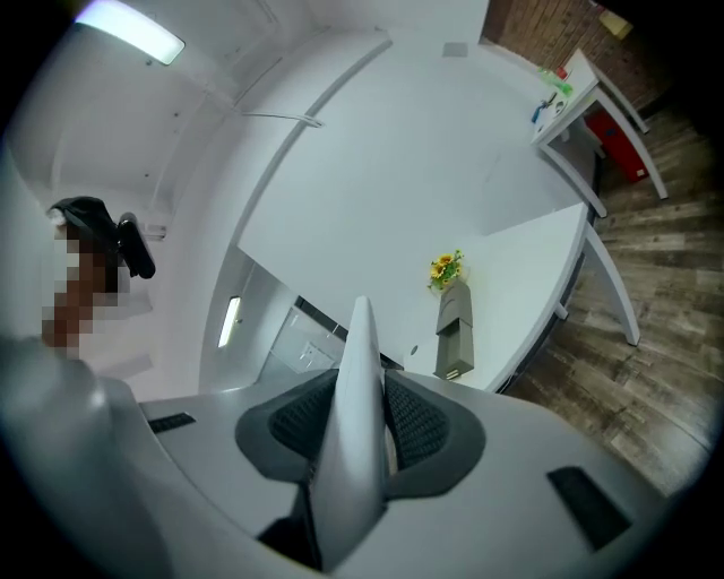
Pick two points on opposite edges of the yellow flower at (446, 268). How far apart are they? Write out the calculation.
Physical span ≈ 22.0 cm
Edge pixels: (428, 284), (462, 255)
Apparent span = √((462 − 428)² + (284 − 255)²) = 45 px
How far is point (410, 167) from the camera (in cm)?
83.8
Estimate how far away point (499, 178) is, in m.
0.736
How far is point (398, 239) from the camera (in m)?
0.898
